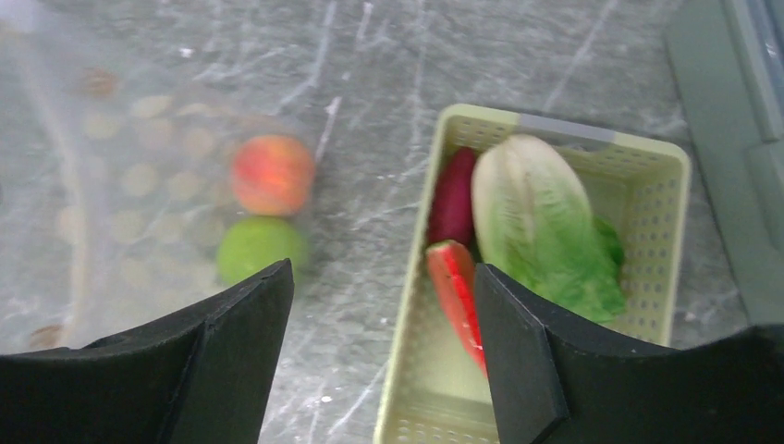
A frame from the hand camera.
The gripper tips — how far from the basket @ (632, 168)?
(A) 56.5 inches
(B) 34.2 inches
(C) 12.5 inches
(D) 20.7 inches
C
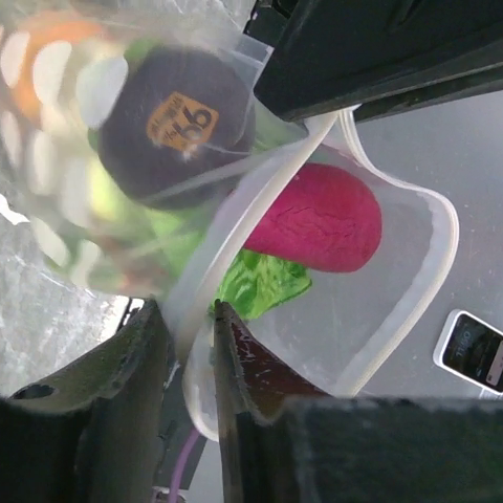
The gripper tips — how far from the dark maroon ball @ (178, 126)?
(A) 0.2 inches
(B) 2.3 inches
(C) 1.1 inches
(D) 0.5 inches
B
